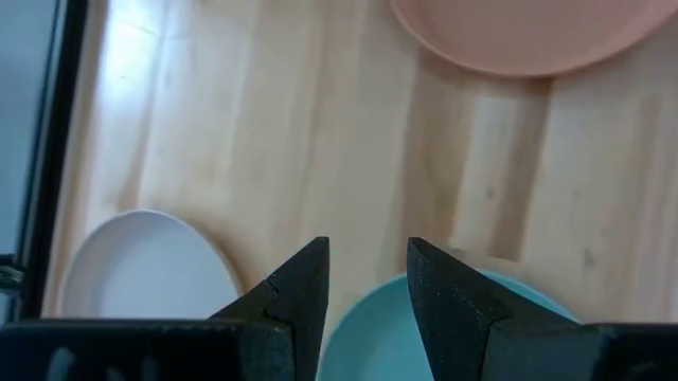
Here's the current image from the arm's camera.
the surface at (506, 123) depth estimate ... 22 cm
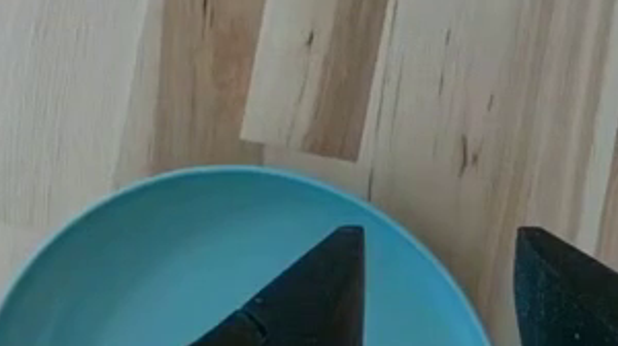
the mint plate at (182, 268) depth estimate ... 25 cm
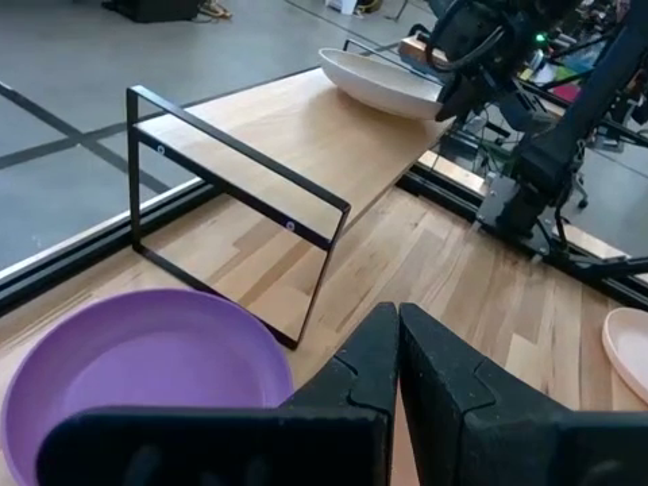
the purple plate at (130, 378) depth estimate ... 36 cm
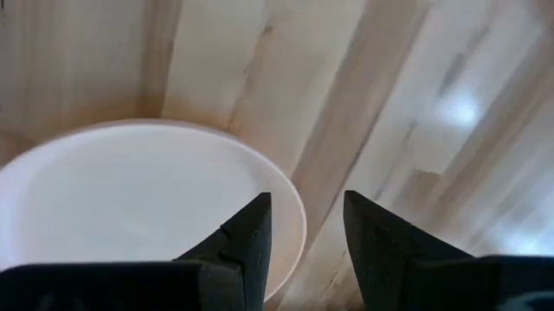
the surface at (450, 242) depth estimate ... 30 cm
